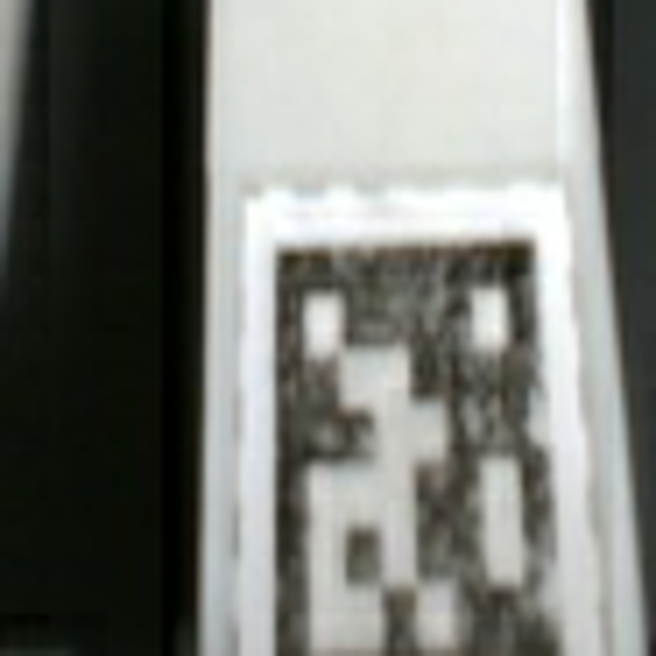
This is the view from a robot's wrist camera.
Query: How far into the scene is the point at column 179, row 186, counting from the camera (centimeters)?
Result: It's about 13.4 centimeters away.
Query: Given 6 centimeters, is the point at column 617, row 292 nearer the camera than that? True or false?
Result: False
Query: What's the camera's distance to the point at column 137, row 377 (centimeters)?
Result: Estimated at 12.8 centimeters.
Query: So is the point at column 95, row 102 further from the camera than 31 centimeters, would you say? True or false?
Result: False
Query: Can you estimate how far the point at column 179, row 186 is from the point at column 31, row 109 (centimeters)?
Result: It's about 1.9 centimeters.
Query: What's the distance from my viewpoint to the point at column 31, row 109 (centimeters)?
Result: Approximately 13.4 centimeters.
